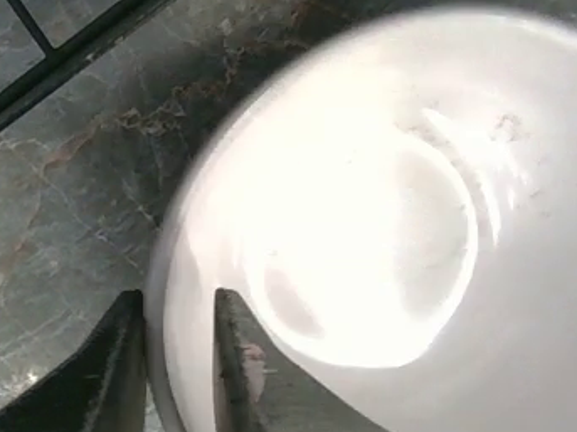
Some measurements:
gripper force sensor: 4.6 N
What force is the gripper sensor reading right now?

The gripper force sensor reads 4.6 N.

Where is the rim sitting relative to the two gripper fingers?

between the fingers

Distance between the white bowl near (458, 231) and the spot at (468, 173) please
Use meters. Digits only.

0.014

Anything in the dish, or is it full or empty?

empty

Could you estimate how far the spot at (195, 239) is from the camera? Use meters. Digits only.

0.142

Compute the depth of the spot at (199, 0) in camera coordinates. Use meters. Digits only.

0.164

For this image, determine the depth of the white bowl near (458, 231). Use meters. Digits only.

0.173

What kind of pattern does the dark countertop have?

veined

